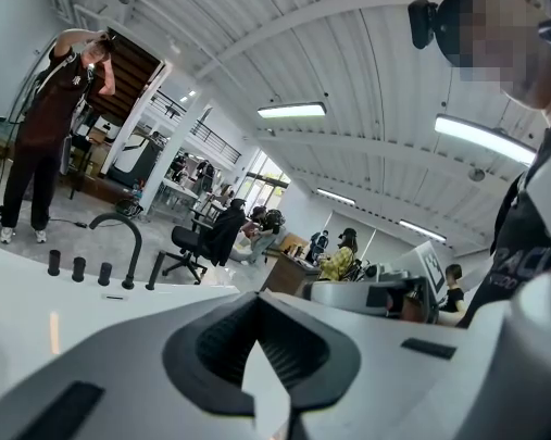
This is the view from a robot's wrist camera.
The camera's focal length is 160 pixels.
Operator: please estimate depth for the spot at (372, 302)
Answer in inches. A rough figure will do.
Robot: About 5in.
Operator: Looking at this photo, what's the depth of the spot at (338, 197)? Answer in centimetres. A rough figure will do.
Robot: About 431cm.
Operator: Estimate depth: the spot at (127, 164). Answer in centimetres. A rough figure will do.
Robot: About 225cm.
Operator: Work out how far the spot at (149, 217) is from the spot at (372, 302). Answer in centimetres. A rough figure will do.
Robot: About 329cm.
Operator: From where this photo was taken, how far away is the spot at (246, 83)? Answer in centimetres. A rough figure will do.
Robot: About 215cm.
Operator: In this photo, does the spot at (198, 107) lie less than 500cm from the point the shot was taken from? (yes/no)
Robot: Yes.
